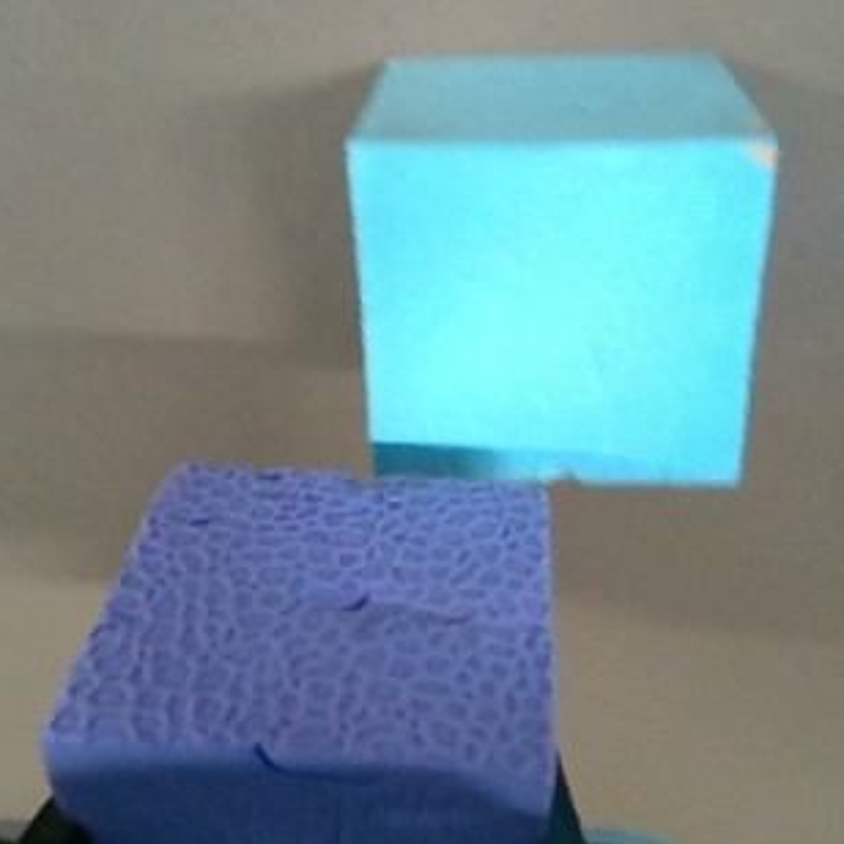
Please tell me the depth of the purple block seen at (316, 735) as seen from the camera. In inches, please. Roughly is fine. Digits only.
5
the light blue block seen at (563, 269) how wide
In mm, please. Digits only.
60
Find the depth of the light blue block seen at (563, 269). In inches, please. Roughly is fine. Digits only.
6
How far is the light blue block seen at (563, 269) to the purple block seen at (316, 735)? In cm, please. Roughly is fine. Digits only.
8
